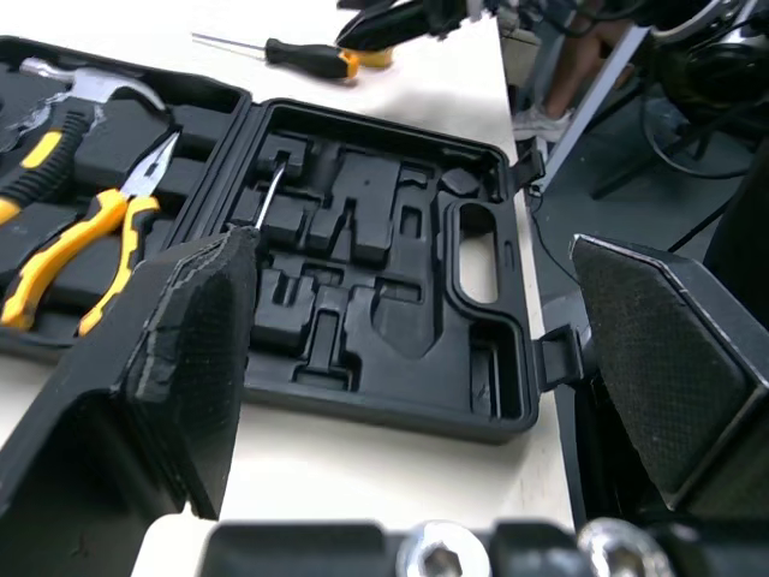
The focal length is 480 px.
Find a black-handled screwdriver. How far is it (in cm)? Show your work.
Location: (325, 60)
Edges: (192, 35), (357, 68)
Size in pixels = √((357 − 192)² + (68 − 35)²) = 168 px
Actual size ≈ 16.1 cm
Depth = focal length × actual size ÷ size in pixels = 480 × 16.1 ÷ 168 = 46.0 cm
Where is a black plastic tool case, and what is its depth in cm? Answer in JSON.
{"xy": [369, 333], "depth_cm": 26.2}
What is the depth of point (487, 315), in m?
0.28
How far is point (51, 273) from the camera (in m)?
0.24
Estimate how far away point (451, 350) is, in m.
0.26
